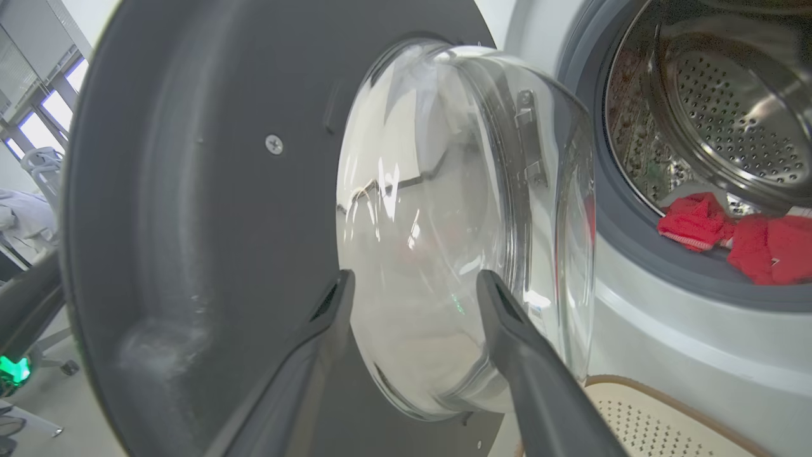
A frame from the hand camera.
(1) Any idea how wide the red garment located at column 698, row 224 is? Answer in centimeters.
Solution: 6.5 centimeters.
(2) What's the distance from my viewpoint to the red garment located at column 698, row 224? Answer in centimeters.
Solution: 33.7 centimeters.
